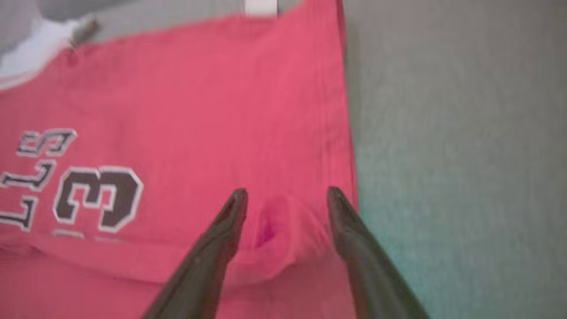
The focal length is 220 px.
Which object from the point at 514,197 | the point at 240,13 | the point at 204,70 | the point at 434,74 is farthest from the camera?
the point at 240,13

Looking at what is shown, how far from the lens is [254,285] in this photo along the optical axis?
120 millimetres

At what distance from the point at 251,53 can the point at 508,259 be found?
0.212 meters

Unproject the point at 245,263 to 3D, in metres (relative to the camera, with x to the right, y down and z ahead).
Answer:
(-0.020, 0.046, 0.115)

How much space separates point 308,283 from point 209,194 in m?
0.080

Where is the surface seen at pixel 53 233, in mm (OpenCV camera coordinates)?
(-172, 42, 155)

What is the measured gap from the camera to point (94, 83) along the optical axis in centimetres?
17.9

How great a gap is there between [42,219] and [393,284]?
0.778ft

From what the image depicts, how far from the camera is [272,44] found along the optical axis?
0.167 meters

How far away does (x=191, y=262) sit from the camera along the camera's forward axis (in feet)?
0.229

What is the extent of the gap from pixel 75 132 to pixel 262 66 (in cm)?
16.3

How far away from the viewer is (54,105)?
18.9cm

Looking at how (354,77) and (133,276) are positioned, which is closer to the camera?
(133,276)

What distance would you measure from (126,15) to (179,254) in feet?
0.895

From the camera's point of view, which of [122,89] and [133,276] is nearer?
[133,276]

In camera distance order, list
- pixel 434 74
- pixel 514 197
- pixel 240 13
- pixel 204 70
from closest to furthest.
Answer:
pixel 514 197 < pixel 434 74 < pixel 204 70 < pixel 240 13

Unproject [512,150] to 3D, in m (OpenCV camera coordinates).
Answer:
(0.139, -0.016, 0.127)

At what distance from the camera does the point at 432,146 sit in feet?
0.440

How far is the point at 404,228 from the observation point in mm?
125

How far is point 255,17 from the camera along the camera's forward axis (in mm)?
176

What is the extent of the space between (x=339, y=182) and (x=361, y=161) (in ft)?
0.073

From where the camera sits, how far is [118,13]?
0.237 metres

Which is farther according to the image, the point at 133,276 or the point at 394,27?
the point at 394,27
